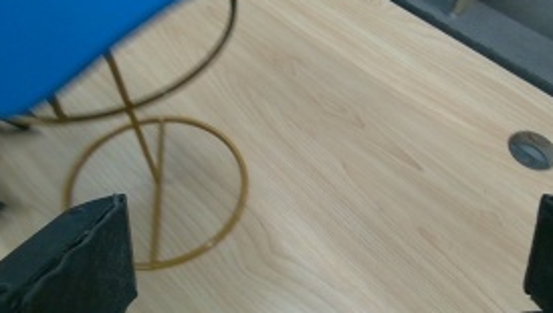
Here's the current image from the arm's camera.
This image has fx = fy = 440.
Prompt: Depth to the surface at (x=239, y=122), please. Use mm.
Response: Roughly 437 mm from the viewpoint.

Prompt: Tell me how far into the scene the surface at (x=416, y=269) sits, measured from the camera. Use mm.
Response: Depth: 347 mm.

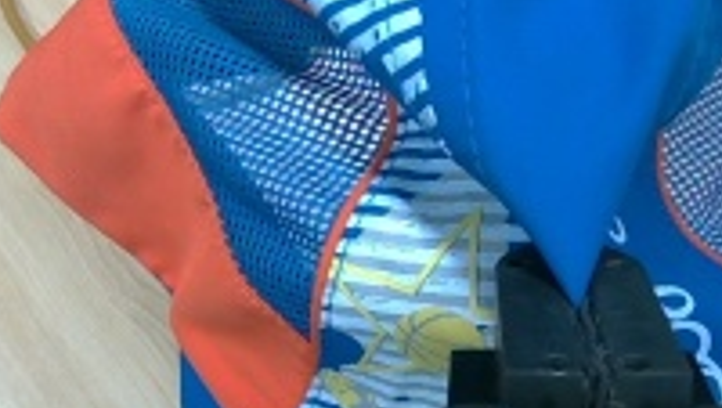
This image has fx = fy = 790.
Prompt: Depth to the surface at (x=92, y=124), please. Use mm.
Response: Roughly 161 mm from the viewpoint.

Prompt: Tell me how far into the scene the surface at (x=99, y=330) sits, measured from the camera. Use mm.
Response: Depth: 307 mm.

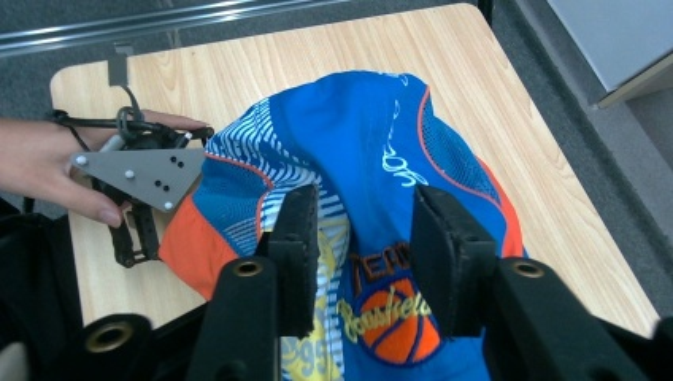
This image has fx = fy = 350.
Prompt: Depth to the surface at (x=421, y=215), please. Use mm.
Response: Roughly 86 mm from the viewpoint.

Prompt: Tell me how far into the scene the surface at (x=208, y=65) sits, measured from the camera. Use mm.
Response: Depth: 435 mm.

